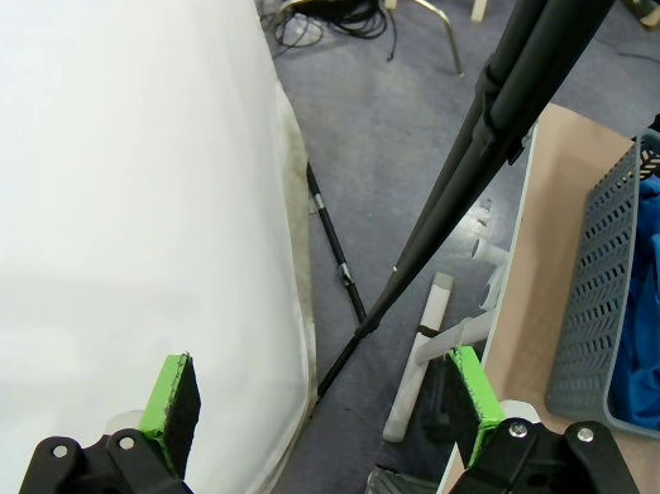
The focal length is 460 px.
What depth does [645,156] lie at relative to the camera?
0.415 metres

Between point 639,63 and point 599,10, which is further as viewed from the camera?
point 639,63

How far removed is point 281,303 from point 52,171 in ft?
2.611

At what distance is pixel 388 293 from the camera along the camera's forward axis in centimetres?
66.6

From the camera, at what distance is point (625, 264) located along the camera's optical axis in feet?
1.140

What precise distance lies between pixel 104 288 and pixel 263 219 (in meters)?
0.655

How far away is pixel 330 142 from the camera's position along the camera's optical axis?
1.487 metres

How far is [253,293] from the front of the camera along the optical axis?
78.7 centimetres

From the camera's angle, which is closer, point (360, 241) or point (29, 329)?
point (29, 329)

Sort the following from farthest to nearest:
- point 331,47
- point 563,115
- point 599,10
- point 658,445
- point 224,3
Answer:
1. point 331,47
2. point 224,3
3. point 563,115
4. point 658,445
5. point 599,10

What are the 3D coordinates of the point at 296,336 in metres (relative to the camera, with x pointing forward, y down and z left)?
(1.183, 0.235, 0.088)

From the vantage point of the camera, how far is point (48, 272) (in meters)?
0.271

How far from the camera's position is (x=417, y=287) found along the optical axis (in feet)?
4.501

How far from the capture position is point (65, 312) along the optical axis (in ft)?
0.937

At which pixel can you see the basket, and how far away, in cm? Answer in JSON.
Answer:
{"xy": [593, 292], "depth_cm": 39.9}

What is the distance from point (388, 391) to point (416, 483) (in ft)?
1.312

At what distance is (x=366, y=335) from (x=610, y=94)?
1429 millimetres

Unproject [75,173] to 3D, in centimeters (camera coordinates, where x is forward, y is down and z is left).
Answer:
(30.2, -5.3, 19.0)
